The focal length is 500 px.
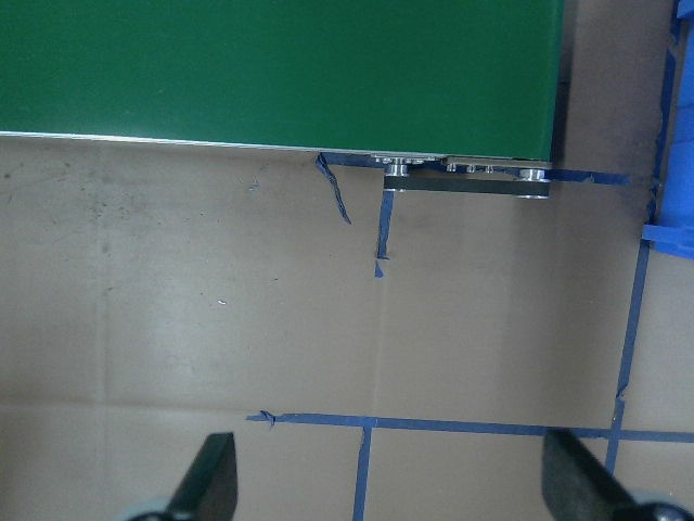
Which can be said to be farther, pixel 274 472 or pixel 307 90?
pixel 274 472

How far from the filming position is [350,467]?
18.83 inches

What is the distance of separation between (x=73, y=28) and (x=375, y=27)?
215 mm

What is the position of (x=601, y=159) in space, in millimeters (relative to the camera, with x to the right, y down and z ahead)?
(223, -90, 446)

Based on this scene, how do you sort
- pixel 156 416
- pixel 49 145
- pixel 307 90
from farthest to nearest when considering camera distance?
pixel 156 416 > pixel 49 145 > pixel 307 90

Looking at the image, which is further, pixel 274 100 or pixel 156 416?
pixel 156 416

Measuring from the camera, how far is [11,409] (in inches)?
18.21

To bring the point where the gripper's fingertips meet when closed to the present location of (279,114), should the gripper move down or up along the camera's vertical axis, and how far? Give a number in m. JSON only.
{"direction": "up", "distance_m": 0.164}

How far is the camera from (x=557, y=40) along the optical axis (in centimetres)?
36.7

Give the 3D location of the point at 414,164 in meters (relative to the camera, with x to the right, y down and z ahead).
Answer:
(0.051, -0.075, 0.393)

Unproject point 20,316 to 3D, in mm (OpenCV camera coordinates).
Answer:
(-296, 50, 451)

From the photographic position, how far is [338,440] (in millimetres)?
474

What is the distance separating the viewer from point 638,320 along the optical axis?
0.467 m

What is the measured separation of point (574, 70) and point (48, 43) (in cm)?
41.6

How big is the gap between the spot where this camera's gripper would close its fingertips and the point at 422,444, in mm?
342

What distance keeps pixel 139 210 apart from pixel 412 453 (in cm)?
33.5

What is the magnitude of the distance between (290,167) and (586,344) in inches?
12.44

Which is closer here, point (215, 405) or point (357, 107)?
point (357, 107)

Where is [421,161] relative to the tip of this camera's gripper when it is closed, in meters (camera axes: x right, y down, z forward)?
(0.042, -0.133, 0.220)

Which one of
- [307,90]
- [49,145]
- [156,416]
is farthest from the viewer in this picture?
[156,416]

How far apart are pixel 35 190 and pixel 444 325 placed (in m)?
0.380

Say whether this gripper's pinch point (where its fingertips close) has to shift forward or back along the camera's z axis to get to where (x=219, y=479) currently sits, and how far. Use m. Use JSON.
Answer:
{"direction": "back", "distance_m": 0.032}

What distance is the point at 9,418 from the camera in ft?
1.521

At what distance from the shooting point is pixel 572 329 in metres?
0.466

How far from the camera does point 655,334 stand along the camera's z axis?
1.539 feet

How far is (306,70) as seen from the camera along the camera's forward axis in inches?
14.29

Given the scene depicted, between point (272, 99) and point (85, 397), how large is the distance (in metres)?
0.322
